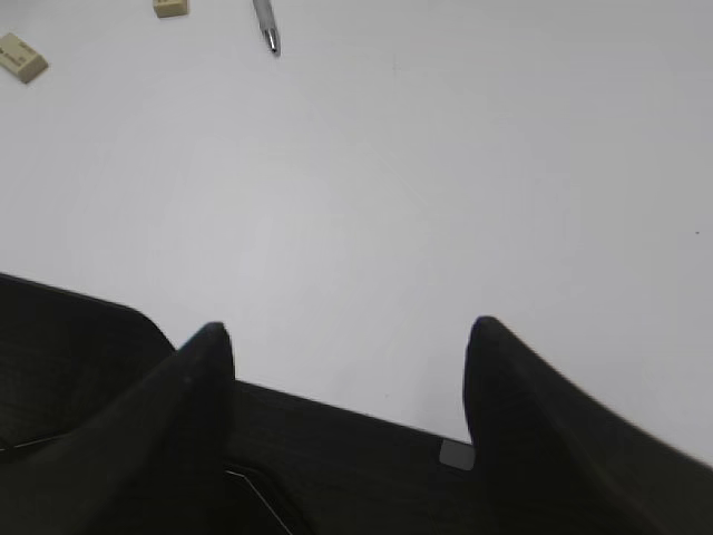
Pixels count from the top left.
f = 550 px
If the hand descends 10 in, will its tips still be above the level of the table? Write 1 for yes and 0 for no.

0

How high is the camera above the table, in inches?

It's 12 in up.

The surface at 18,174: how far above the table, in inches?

Its height is 0 in.

